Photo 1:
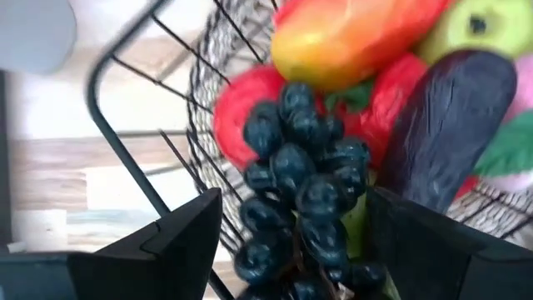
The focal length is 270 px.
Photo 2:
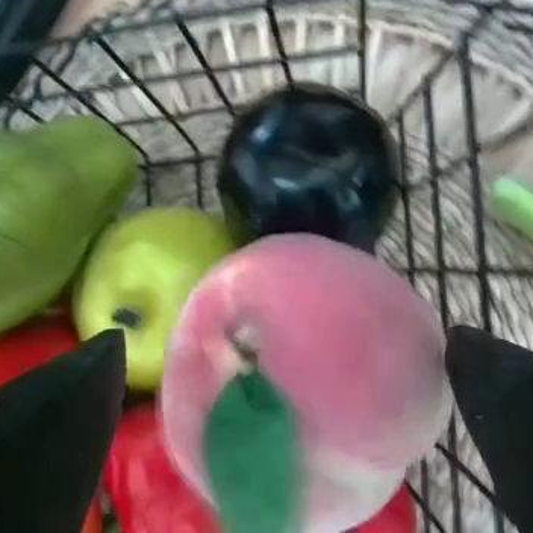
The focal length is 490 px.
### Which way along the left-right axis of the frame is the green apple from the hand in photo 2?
left

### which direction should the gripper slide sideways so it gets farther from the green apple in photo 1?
left

